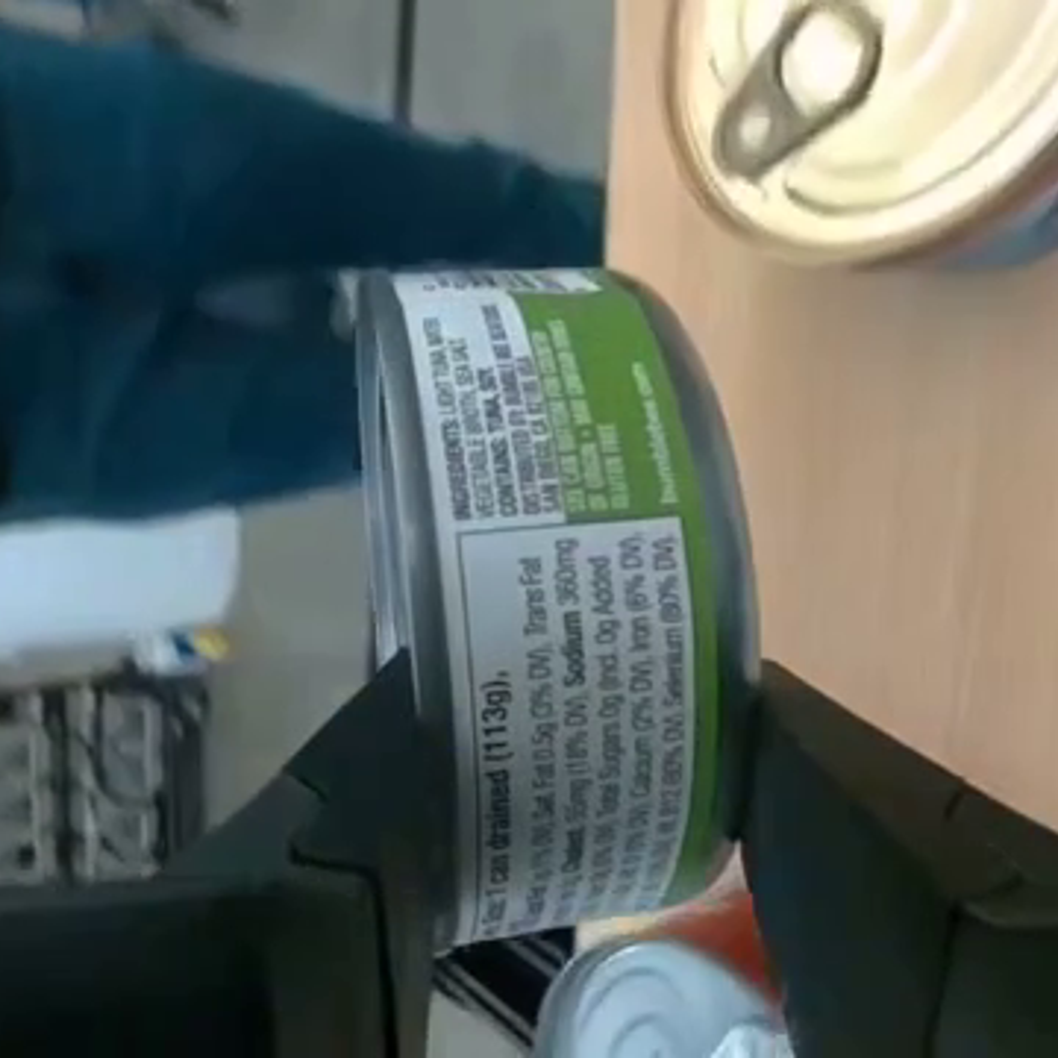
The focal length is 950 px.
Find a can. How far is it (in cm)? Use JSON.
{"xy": [559, 556], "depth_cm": 8.7}
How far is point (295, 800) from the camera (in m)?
0.070
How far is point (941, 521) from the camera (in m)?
0.190
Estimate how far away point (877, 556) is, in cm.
20.1
